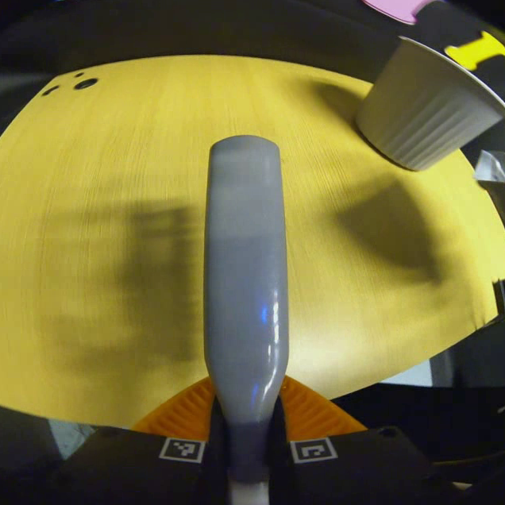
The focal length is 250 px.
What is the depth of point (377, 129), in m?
0.32
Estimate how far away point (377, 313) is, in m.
0.25
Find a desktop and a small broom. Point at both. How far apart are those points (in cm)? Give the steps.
Desktop: pixel (75, 249), depth ≈ 21.5 cm
Small broom: pixel (245, 273), depth ≈ 10.5 cm
Offset in the image plane ≈ 17.6 cm
Depth offset = 21.5 - 10.5 = 11.0 cm
Total distance = √(offset in the image plane² + depth offset²) = √(17.6² + 11.0²) = 20.8 cm
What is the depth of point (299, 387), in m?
0.12
